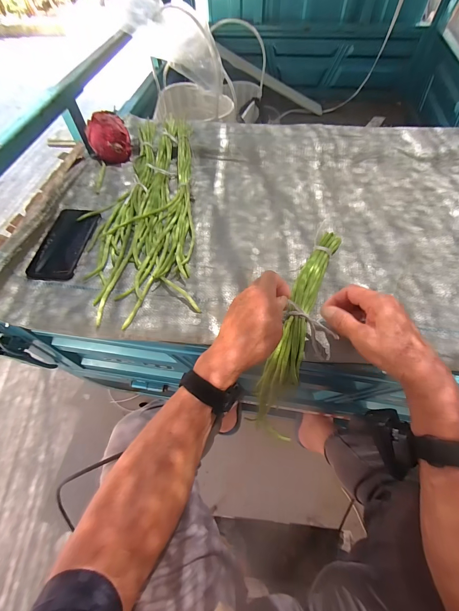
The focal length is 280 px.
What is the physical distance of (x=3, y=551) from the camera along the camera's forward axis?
37.39 inches

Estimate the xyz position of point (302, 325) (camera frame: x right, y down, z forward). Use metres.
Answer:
(0.103, 0.029, 0.391)

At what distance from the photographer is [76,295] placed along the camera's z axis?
456 mm

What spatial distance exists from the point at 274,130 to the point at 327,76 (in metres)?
0.986

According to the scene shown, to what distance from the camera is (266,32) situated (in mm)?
1274

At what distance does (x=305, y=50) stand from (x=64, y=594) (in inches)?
72.73

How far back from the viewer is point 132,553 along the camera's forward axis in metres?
0.251

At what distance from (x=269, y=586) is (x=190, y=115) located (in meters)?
1.536

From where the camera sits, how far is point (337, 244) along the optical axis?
48.8 cm

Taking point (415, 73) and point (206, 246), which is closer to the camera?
point (206, 246)

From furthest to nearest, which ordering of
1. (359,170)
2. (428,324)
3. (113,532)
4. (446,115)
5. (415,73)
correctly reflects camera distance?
(415,73), (446,115), (359,170), (428,324), (113,532)

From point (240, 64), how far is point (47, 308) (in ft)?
4.229

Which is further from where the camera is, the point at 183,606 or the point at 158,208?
the point at 158,208

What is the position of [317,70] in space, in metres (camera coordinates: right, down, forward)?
(0.425, -1.135, 1.334)

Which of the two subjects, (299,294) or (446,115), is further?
(446,115)

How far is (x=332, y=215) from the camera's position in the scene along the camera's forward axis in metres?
0.556

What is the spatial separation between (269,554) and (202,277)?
74.1 centimetres

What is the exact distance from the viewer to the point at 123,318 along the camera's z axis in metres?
0.427

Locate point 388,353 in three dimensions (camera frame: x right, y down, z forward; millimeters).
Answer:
(170, 52, 296)

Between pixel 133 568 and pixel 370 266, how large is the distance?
50.5 centimetres

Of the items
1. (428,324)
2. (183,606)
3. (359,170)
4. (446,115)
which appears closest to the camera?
(183,606)

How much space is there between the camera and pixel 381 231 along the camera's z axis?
1.693 feet

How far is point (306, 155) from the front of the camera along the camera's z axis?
2.144ft
